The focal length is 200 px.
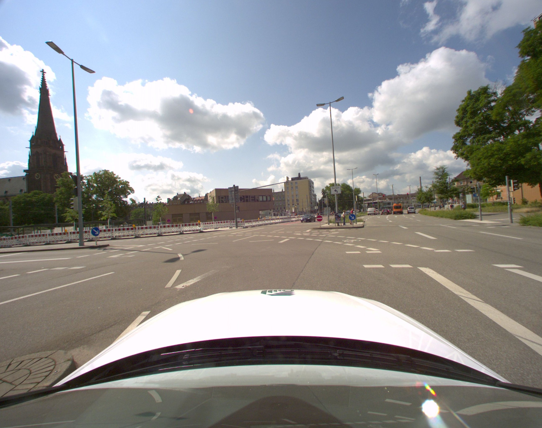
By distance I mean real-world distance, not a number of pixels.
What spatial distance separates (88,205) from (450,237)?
85.8 meters

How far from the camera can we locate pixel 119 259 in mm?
7920

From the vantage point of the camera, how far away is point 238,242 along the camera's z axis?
11530mm

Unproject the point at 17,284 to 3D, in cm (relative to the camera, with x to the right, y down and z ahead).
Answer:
(-666, 184, 525)

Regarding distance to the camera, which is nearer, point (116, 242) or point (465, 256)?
point (465, 256)

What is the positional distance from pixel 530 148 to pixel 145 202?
190 ft

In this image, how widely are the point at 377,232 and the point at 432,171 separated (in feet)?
69.4

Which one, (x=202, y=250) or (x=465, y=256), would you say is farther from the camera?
(x=202, y=250)

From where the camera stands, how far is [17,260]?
10003 mm

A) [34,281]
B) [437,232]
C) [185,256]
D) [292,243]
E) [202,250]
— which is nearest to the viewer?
[34,281]

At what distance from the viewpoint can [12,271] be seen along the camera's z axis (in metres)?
6.83

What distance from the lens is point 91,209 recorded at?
6634 cm

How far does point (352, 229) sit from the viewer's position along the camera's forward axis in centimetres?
1645

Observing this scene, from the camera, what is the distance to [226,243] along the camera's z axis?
11489 mm

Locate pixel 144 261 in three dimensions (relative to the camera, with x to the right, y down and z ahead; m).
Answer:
(-4.73, 1.74, 7.35)

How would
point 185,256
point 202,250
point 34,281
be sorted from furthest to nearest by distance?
point 202,250 > point 185,256 > point 34,281

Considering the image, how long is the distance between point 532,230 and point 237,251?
625 inches

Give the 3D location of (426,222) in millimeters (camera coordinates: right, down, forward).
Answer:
(15087, 972, 20220)

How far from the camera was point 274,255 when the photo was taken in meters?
7.39

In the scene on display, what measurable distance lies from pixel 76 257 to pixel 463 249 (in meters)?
15.6

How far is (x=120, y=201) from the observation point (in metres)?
71.4

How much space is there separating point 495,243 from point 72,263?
16.3 metres

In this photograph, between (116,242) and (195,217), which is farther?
(195,217)
